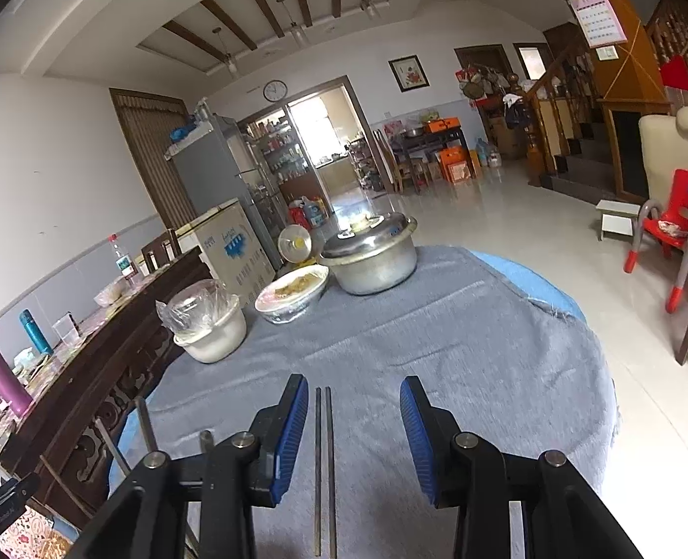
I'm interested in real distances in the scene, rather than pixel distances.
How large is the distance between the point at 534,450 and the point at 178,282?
0.993 meters

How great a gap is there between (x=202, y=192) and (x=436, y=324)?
119.97 inches

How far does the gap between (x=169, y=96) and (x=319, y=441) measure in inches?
169.73

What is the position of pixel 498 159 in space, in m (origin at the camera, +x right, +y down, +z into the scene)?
(2.231, -1.794, 3.781)

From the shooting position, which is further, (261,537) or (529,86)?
(529,86)

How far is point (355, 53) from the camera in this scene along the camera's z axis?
12.186 feet

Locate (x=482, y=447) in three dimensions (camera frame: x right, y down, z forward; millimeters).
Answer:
(38, 45, 67)

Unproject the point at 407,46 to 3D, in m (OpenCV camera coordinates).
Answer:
(0.953, -3.686, 3.635)

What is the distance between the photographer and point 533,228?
1.853 m

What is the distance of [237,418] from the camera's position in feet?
1.358

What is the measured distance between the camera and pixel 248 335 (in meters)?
0.658

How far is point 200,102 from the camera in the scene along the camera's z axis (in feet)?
8.171

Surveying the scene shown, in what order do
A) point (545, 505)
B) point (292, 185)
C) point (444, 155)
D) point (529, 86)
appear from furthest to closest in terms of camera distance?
point (292, 185) > point (444, 155) > point (529, 86) > point (545, 505)

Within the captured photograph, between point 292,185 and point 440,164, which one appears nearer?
point 440,164

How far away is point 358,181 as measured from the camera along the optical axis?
4897 millimetres

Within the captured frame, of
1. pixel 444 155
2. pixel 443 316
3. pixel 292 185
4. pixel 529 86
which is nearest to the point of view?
pixel 443 316

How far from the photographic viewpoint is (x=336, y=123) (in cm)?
439.7

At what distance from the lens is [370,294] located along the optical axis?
1.983 feet

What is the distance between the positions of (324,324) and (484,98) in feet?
16.648

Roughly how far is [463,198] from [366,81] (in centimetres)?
253.2

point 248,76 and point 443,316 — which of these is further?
point 248,76

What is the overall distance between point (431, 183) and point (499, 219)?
211.0cm

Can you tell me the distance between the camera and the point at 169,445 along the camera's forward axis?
0.400 meters
